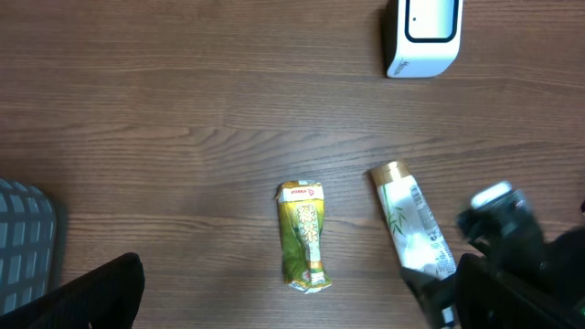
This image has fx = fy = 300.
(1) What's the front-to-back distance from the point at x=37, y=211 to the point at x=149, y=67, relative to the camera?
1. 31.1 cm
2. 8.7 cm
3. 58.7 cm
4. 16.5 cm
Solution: 2
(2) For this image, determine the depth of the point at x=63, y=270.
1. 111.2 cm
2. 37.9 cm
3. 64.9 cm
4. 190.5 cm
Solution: 2
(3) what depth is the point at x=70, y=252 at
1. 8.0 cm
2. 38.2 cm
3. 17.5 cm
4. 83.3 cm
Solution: 2
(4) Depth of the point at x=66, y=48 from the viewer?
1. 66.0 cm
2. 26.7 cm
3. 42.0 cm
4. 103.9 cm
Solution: 3
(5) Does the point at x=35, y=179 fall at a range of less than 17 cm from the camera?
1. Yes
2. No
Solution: 2
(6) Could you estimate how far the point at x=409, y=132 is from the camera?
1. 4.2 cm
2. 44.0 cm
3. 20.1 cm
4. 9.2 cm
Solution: 2
